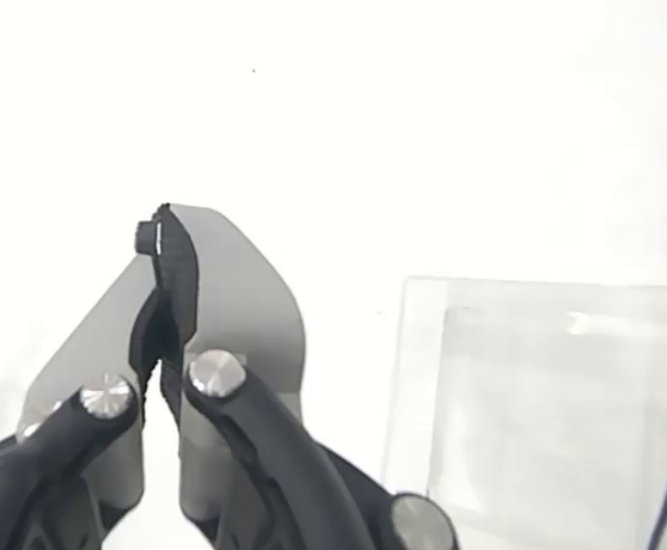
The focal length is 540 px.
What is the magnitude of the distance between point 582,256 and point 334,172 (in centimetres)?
12.5

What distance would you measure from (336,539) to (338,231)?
0.234 meters

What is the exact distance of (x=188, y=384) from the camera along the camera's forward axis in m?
0.083

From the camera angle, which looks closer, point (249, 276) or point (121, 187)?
point (249, 276)

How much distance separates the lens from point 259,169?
32.8cm

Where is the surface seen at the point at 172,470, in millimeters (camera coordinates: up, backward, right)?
(-117, -313, -99)

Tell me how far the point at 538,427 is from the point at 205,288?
176mm

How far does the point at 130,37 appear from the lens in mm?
420

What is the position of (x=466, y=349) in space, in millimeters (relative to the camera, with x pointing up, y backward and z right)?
(-31, -253, 53)

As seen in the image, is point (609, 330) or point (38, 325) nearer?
point (609, 330)

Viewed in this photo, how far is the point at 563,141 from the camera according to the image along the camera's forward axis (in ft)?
0.834

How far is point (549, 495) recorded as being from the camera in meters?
0.226

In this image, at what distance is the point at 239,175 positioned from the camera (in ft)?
1.097

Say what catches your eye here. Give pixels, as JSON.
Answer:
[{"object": "clear tray", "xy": [544, 334]}]

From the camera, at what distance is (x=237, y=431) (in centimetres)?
7.9

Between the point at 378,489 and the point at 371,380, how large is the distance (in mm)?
189

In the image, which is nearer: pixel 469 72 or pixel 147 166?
pixel 469 72

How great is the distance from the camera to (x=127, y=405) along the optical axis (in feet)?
0.254
